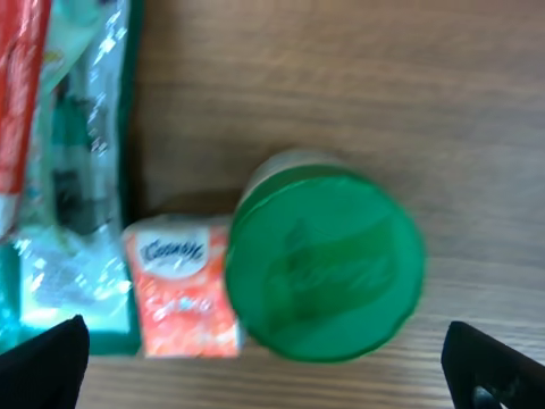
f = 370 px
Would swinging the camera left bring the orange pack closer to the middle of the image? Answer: yes
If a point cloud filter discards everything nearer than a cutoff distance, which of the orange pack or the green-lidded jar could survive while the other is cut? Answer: the orange pack
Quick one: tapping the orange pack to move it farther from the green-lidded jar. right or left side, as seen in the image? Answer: right
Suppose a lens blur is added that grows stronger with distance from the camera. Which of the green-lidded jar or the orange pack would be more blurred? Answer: the orange pack
